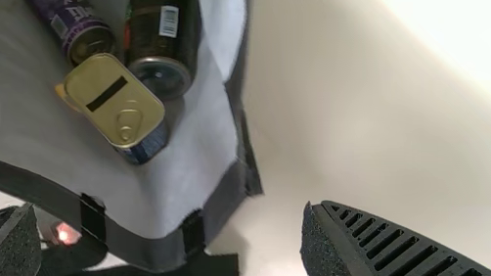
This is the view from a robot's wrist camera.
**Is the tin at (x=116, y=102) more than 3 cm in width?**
yes

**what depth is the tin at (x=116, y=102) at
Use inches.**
13.3 in

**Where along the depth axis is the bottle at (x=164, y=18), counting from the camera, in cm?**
34.7 cm

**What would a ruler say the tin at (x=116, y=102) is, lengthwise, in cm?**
11.0 cm

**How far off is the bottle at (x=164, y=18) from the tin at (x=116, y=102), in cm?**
8.9 cm

